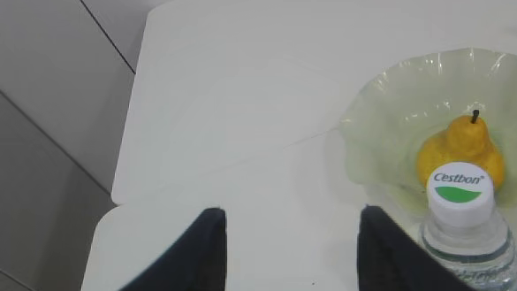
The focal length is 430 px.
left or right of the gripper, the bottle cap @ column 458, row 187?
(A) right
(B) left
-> A
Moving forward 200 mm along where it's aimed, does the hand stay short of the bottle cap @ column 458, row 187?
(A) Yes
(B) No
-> B
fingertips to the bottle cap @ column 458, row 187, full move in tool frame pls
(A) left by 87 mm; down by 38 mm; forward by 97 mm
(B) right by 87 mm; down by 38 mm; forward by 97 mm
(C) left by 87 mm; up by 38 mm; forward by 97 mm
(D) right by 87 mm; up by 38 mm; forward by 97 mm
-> B
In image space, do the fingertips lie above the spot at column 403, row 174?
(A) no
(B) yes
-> A
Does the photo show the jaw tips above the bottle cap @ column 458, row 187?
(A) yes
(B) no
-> B
